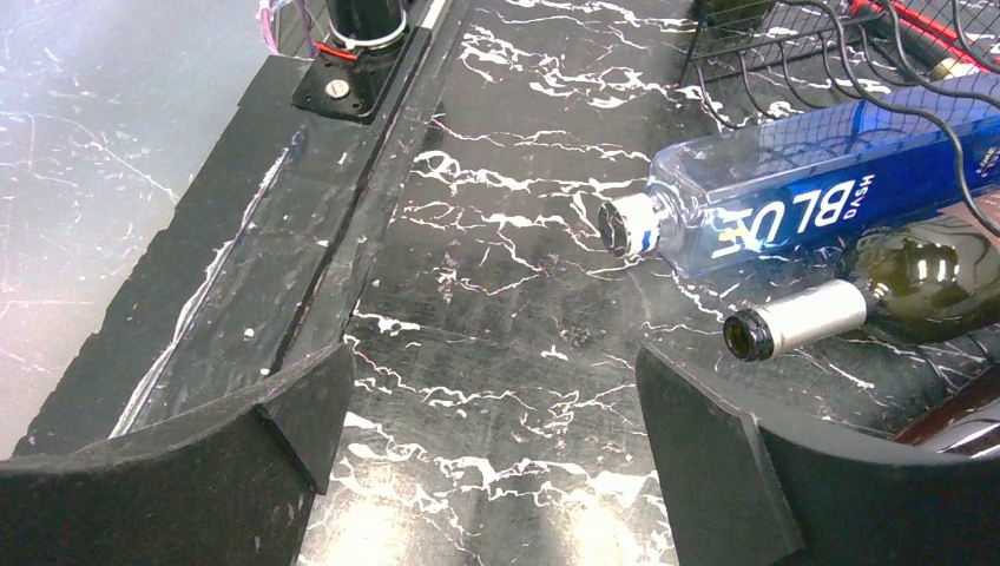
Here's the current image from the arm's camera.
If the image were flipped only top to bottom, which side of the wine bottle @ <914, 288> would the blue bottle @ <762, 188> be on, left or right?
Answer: left
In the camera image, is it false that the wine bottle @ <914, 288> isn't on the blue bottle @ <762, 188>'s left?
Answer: no
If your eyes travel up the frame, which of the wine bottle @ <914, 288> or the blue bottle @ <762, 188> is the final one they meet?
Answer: the blue bottle
